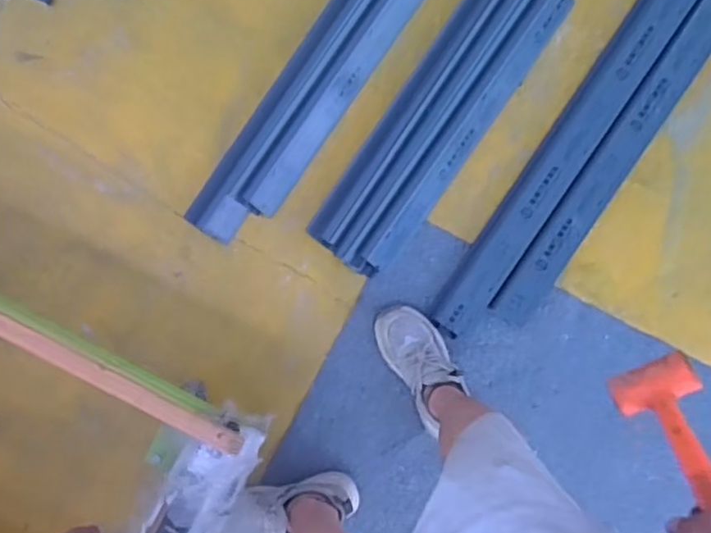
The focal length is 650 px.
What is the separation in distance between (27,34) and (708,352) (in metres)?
1.43

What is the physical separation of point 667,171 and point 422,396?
2.106ft

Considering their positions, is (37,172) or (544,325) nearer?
(37,172)

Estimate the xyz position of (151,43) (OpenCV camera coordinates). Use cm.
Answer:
(-38.7, -42.0, 121.5)

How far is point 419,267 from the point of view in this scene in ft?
4.18

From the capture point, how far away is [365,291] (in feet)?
4.17

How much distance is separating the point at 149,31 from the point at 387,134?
48.6cm

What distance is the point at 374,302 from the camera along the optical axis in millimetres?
1271

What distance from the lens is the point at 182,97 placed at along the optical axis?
123.4cm

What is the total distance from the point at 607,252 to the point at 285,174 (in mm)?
626

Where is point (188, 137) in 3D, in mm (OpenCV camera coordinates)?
(-322, -248, 1235)

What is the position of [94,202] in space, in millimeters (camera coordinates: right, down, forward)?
(-495, -122, 1193)

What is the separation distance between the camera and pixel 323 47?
1.21 metres

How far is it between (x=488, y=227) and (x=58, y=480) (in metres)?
0.97

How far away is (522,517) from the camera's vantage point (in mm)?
538

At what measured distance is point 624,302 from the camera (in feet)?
4.30

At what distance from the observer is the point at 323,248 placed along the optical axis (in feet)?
4.16

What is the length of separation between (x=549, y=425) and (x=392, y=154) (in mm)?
603

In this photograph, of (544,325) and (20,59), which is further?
(544,325)

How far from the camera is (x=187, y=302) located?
1224 mm

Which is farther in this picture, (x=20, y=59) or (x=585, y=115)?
(x=585, y=115)
